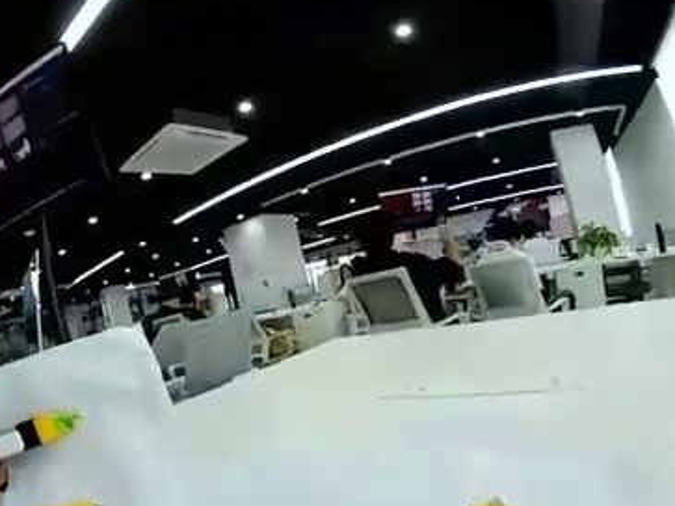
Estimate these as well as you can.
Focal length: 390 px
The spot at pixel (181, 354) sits 2.82 m from the camera.
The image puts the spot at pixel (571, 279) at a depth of 2.65 m.
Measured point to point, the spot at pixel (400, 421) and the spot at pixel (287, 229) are 5.49 m apart.
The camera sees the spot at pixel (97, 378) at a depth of 0.33 m.
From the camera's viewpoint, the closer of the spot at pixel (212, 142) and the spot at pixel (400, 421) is the spot at pixel (400, 421).
